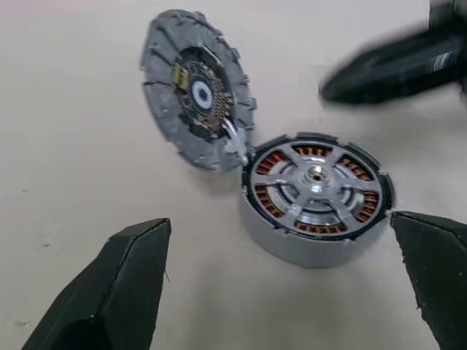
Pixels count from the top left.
Is the motor housing narrow enough for the robot's fingers, which open to 0.2 m? True or false?
Answer:
true
When the dark grey lid is moved to the shiny spoked rotor, does it go right or left in the photo?
Answer:
right
To get the motor housing to the dark grey lid, which way does it have to go in the frame: down or up?
Answer:
up
To get the dark grey lid onto the shiny spoked rotor, is the required image direction down or up?
Answer:
down
